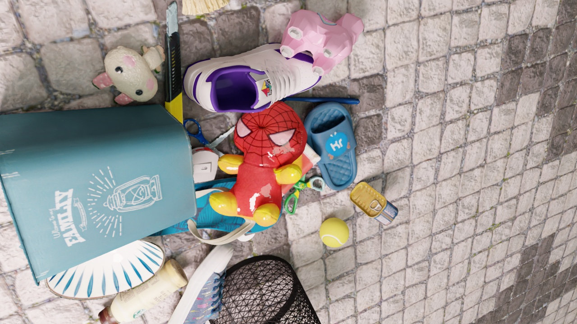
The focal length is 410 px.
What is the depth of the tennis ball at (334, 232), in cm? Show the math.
Opposite edges: (334, 217), (334, 248)
Actual span across the line of sight ~ 6.8 cm
Apparent span = 248 - 217 = 31 px
Distance = focal length * actual span / apparent span = 410 * 6.8 / 31 = 89.9 cm
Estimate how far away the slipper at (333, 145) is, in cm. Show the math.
Opposite edges: (322, 103), (341, 190)
Actual span across the line of sight ~ 17.8 cm
Apparent span = sqrt((341 - 322)**2 + (190 - 103)**2) = 89 px
Distance = focal length * actual span / apparent span = 410 * 17.8 / 89 = 82.0 cm
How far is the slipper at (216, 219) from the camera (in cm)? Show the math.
Opposite edges: (150, 235), (271, 225)
Actual span across the line of sight ~ 22.1 cm
Apparent span = sqrt((271 - 150)**2 + (235 - 225)**2) = 121 px
Distance = focal length * actual span / apparent span = 410 * 22.1 / 121 = 74.9 cm
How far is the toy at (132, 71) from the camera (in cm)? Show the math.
Opposite edges: (91, 81), (157, 81)
Actual span across the line of sight ~ 9.6 cm
Apparent span = 157 - 91 = 66 px
Distance = focal length * actual span / apparent span = 410 * 9.6 / 66 = 59.6 cm
